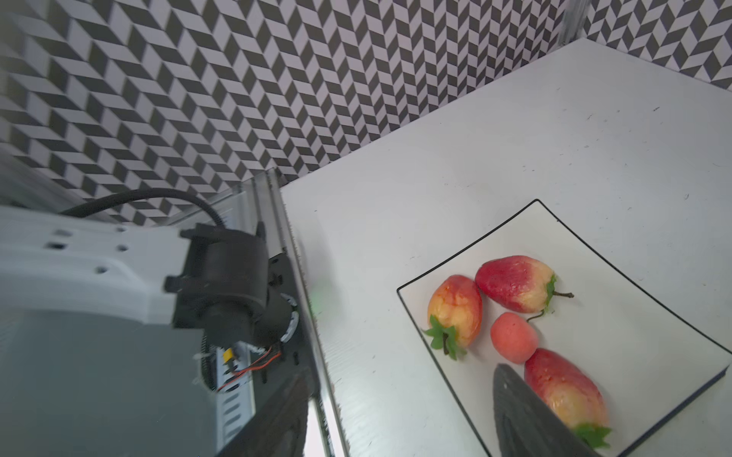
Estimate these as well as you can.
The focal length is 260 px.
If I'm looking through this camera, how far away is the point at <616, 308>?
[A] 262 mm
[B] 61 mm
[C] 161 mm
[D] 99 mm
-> [A] 262 mm
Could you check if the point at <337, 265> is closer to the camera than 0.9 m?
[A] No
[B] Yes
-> [B] Yes
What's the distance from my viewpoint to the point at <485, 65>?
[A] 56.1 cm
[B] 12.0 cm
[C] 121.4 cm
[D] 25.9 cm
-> [A] 56.1 cm
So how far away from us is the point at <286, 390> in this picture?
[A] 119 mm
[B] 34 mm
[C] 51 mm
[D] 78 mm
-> [D] 78 mm
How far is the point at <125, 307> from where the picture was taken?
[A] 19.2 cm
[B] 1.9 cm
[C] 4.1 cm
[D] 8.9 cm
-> [A] 19.2 cm
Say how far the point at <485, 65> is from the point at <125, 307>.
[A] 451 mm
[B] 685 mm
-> [B] 685 mm
